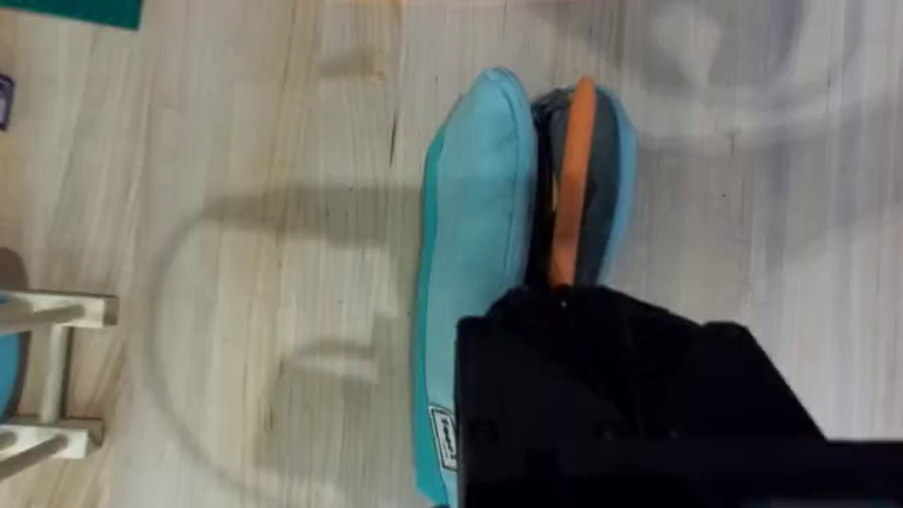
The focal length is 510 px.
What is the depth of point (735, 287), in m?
0.320
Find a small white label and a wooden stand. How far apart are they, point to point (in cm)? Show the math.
Small white label: at (443, 418), depth ≈ 25.5 cm
Wooden stand: at (43, 438), depth ≈ 26.3 cm
Difference in the image plane ≈ 20.6 cm
Depth difference = 26.3 − 25.5 = 0.8 cm
Straight-line distance = √(difference in the image plane² + depth difference²) = √(20.6² + 0.8²) = 20.6 cm
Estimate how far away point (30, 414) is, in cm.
27.6
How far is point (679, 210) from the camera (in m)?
0.317
